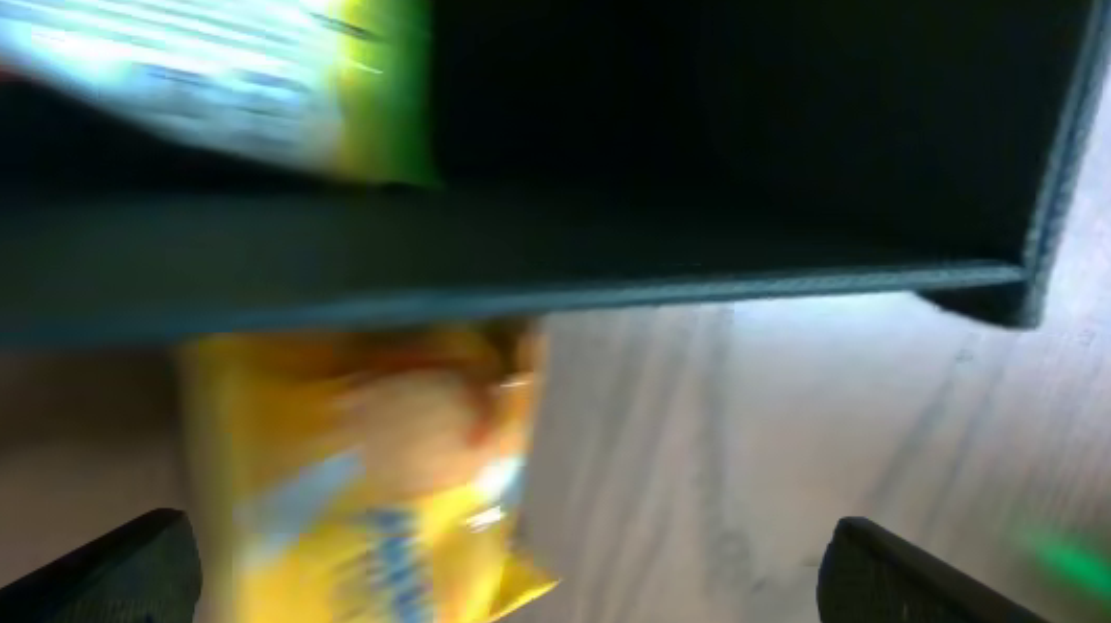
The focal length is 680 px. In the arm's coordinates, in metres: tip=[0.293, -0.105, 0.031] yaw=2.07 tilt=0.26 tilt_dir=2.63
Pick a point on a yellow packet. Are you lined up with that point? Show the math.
Yellow packet: at (358, 433)
Spot straight below the gripper: (476, 483)
Error right in the picture ≈ -0.018 m
Error up in the picture ≈ 0.010 m
Picture right, in the arm's axes = (cos(yaw), sin(yaw)) = (cos(2.07), sin(2.07)) = (-0.479, 0.878)
Picture up, in the arm's axes = (-sin(yaw), cos(yaw)) = (-0.878, -0.479)
Move = error right × picture right + error up × picture up = -0.018 × (-0.479, 0.878) + 0.010 × (-0.878, -0.479) = (0.000, -0.021) m
Target = tip + move = (0.293, -0.105) + (0.000, -0.021) = (0.293, -0.126) m
Length of the move = √(0.000² + (-0.021)²) = 0.021 m
Lined up (within 0.02 m)? 0.021 ≥ 0.02, so no
